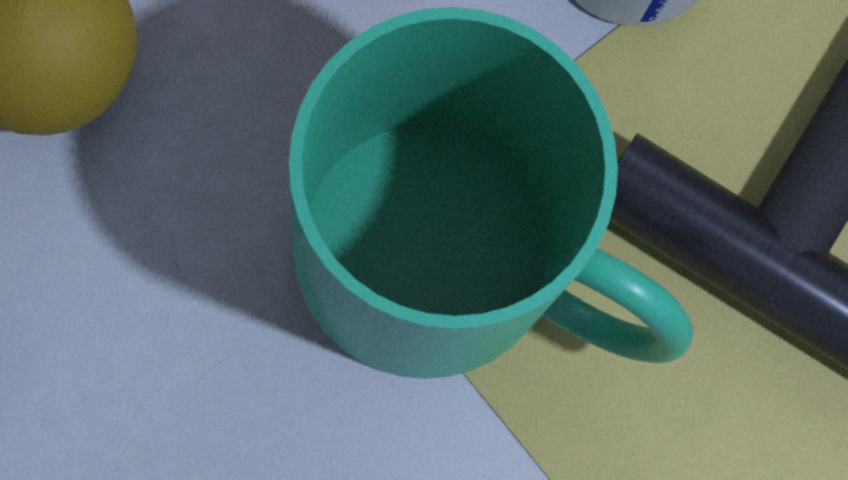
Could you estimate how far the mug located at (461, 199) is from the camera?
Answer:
The range from the camera to the mug located at (461, 199) is 540 mm.
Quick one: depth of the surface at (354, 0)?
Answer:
Along the camera's viewing axis, the surface at (354, 0) is 556 mm out.
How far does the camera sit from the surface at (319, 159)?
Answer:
The z-distance from the camera to the surface at (319, 159) is 503 mm.
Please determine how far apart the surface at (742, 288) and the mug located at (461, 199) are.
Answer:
The segment joining the surface at (742, 288) and the mug located at (461, 199) has a length of 87 mm.
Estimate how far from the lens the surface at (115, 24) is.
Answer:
The surface at (115, 24) lies at roughly 504 mm from the camera.
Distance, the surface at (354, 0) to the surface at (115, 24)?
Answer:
The surface at (115, 24) lies at a distance from the surface at (354, 0) of about 84 mm.
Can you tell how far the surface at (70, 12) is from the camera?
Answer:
Measured from the camera, the surface at (70, 12) is 494 mm away.
